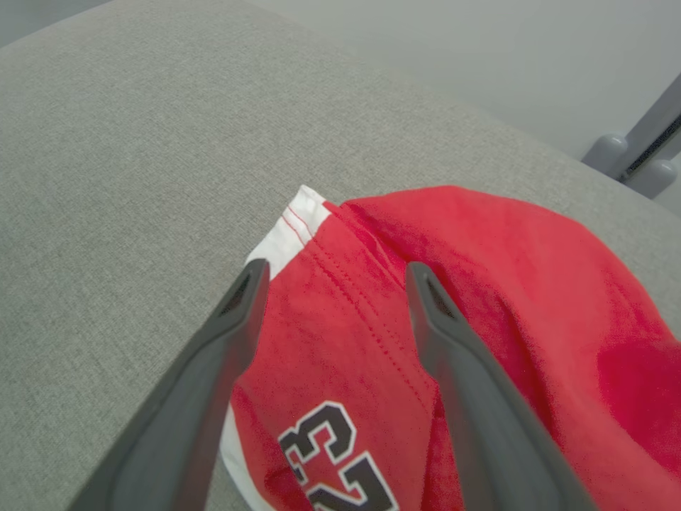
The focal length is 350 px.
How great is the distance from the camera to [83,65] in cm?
31.0

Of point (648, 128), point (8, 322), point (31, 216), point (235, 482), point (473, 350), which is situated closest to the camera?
point (473, 350)

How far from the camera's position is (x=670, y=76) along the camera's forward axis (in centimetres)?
38.3

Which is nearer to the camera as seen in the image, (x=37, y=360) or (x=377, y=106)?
(x=37, y=360)

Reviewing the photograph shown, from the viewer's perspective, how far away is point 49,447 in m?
0.160

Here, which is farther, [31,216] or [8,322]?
[31,216]

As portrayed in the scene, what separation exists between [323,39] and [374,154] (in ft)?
0.627

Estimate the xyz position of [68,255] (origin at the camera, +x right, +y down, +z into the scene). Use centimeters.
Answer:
(-16.6, 0.0, 20.7)

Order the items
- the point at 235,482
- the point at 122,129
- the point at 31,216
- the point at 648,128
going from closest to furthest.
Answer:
1. the point at 235,482
2. the point at 31,216
3. the point at 122,129
4. the point at 648,128

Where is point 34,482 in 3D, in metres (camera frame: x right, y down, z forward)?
(-0.143, 0.106, 0.153)

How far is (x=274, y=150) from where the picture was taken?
251 millimetres

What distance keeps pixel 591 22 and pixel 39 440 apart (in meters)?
0.633

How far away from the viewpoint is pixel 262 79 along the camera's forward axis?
0.994 feet

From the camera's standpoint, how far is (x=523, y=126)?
54.5cm

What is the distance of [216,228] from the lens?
214 mm

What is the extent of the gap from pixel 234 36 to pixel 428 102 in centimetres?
21.1

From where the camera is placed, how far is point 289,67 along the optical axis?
1.045 ft

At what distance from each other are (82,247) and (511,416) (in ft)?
0.794

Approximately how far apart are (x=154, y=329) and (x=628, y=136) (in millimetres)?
596

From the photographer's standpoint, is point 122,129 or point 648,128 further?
point 648,128

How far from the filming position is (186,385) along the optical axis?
0.067m

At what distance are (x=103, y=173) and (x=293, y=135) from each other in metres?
0.136

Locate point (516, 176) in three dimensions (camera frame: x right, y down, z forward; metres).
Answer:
(0.130, -0.059, 0.254)
